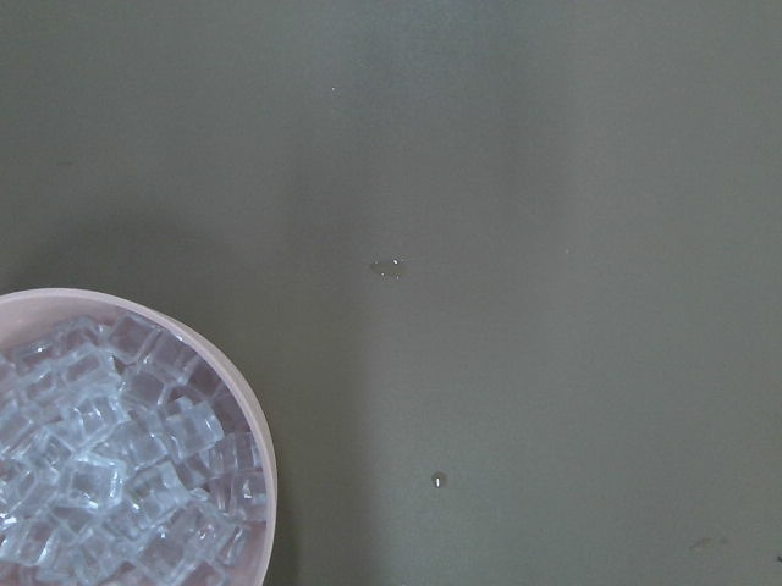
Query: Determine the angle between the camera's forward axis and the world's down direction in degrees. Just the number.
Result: 2
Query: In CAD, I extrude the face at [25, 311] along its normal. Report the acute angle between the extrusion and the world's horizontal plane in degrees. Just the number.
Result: 15
